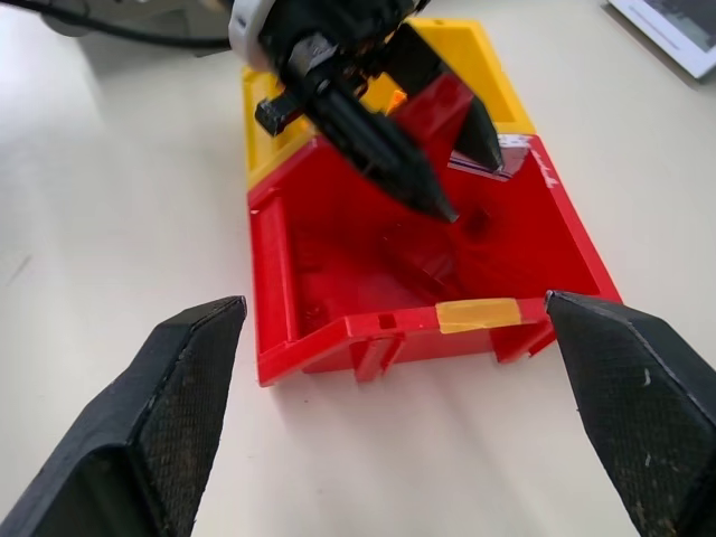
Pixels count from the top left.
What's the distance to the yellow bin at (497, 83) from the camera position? 27.4 cm.
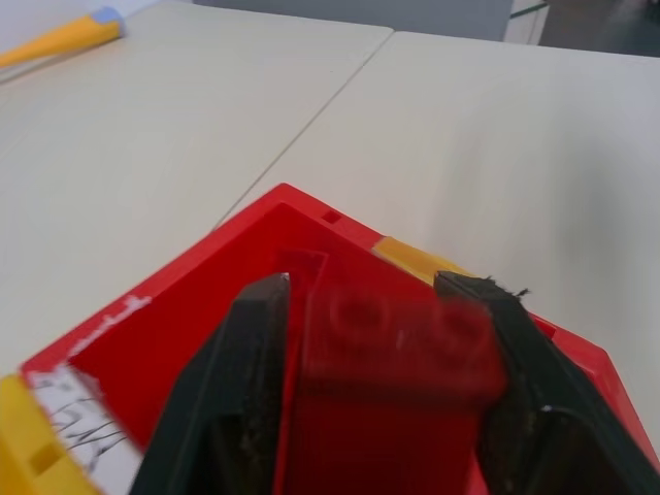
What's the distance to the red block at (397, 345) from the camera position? 6.8 cm.
